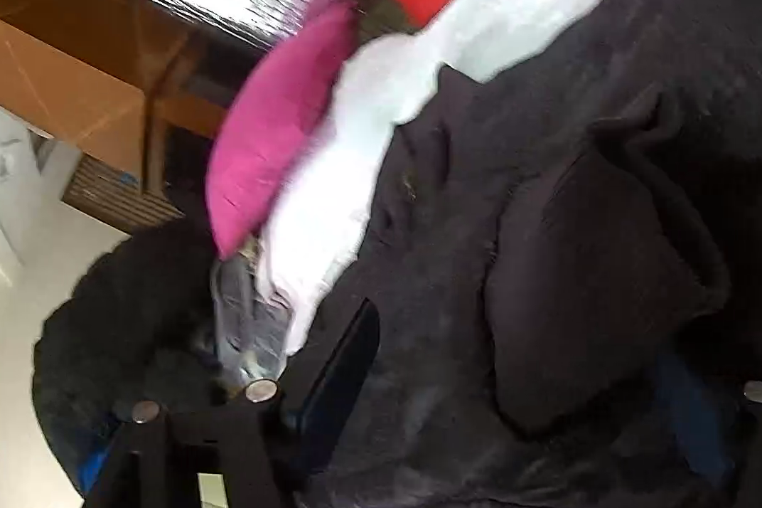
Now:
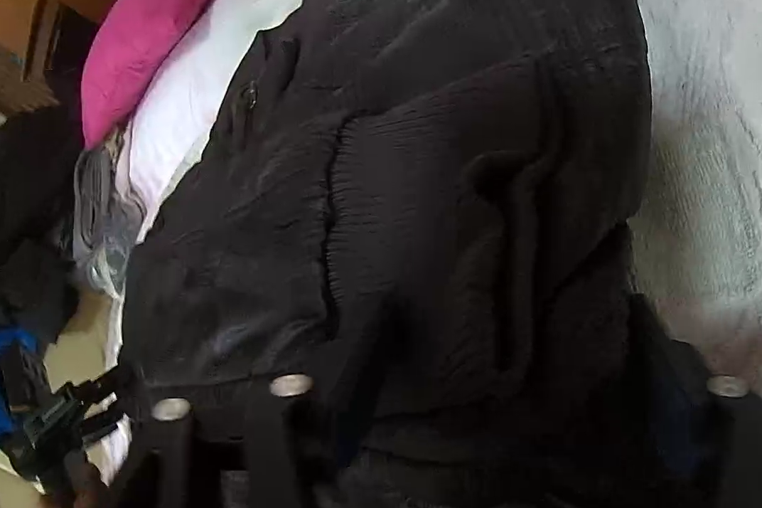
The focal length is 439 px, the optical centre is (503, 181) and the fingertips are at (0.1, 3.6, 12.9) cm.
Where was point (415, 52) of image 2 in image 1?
[602, 118]
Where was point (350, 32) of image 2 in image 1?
[505, 112]
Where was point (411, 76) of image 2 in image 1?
[596, 144]
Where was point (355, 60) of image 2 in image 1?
[522, 139]
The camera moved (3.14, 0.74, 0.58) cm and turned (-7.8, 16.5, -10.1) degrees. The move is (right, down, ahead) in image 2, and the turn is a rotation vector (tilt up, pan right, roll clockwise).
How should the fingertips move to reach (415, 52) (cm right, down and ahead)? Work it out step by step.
Same point in image 1: (602, 118)
Lens distortion: too large to triangulate
Depth ≈ 16.7 cm
Right of the camera ≈ -3.5 cm
Down from the camera ≈ -5.2 cm
Offset = (right, down, depth) - fingertips = (-3.5, -5.2, 16.7) - (0.1, 3.6, 12.9) = (-3.6, -8.8, 3.8) cm
Would the fingertips close on that exact spot? no
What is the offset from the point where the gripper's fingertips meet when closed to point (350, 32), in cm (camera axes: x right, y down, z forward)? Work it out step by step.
Same point in image 1: (505, 112)
Lens distortion: too large to triangulate
Depth ≈ 24.8 cm
Right of the camera ≈ -9.5 cm
Down from the camera ≈ -9.2 cm
Offset = (right, down, depth) - fingertips = (-9.5, -9.2, 24.8) - (0.1, 3.6, 12.9) = (-9.6, -12.8, 11.9) cm
Would the fingertips close on that exact spot? no
